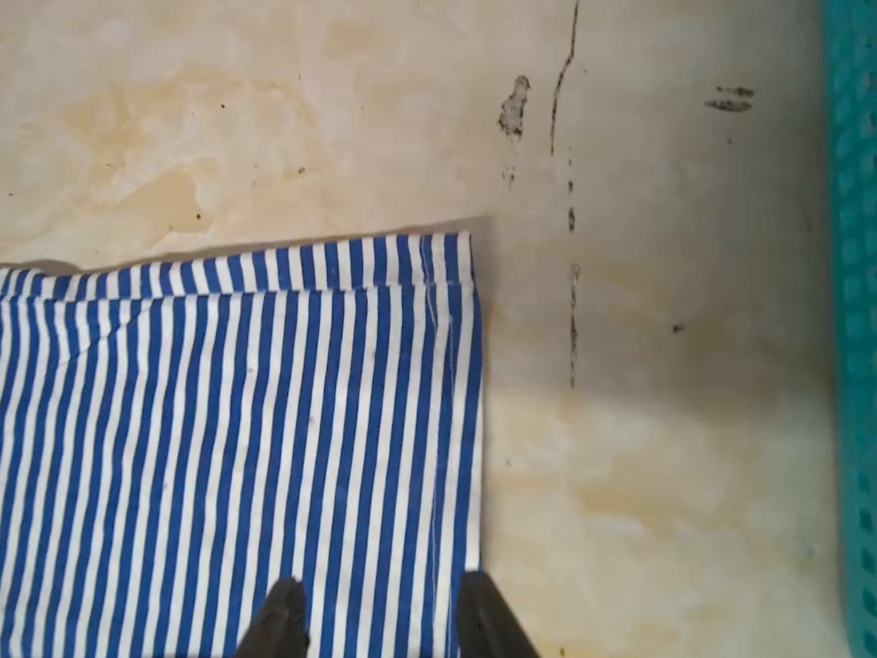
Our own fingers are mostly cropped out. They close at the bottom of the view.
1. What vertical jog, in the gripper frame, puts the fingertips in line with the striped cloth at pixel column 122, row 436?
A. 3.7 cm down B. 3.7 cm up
A
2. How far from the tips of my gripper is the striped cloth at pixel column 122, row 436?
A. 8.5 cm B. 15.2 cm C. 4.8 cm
B
